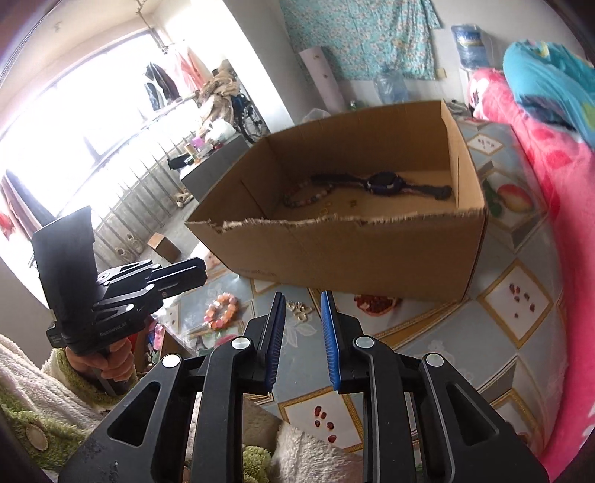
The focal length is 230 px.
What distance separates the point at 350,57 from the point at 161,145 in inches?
83.51

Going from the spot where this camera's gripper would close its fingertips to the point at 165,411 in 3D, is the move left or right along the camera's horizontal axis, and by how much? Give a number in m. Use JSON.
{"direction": "left", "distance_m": 0.040}

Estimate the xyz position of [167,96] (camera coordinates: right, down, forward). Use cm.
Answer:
(-128.3, -138.3, 151.5)

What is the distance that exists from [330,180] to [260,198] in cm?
11.6

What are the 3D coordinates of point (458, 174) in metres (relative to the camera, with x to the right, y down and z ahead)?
(0.155, -0.071, 0.184)

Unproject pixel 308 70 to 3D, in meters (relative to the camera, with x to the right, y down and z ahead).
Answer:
(0.036, -1.530, 1.579)

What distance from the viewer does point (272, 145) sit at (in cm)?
37.3

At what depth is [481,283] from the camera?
0.167 metres

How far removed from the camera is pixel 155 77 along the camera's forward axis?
1.368 m

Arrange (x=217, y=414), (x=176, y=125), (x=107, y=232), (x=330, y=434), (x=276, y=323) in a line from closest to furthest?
(x=217, y=414) < (x=276, y=323) < (x=330, y=434) < (x=107, y=232) < (x=176, y=125)

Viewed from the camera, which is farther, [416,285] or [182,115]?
[182,115]

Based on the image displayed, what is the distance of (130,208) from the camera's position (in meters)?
1.842

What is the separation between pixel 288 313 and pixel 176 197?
254.1 centimetres

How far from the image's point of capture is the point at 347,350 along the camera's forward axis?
0.079 m

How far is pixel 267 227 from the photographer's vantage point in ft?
0.588

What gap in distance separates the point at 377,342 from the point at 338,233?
8.8 cm

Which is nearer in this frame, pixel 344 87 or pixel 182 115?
pixel 344 87

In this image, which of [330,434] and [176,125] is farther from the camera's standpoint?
[176,125]

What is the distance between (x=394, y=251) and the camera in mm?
148

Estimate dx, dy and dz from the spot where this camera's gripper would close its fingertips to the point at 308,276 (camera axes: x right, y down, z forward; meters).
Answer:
(0.003, -0.004, 0.102)

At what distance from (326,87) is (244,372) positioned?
213.6 centimetres

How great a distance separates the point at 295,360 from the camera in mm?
203

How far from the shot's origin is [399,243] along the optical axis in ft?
0.457

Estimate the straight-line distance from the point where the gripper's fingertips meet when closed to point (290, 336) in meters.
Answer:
0.113

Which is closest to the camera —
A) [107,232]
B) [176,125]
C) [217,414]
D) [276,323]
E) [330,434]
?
[217,414]

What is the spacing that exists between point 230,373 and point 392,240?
0.120 metres

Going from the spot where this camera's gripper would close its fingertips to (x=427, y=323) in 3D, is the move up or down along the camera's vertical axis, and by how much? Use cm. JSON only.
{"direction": "down", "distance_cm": 3.3}
